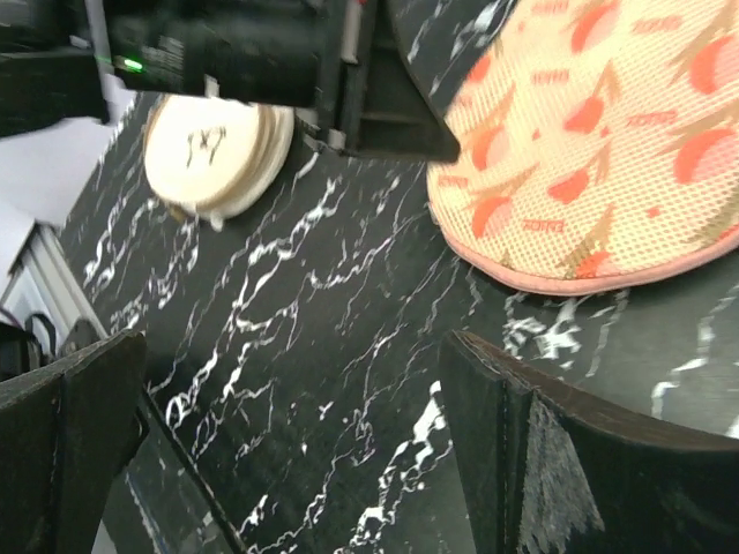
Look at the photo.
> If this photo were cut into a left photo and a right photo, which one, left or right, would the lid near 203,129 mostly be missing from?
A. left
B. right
B
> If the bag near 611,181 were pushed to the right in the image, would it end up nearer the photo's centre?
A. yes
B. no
B
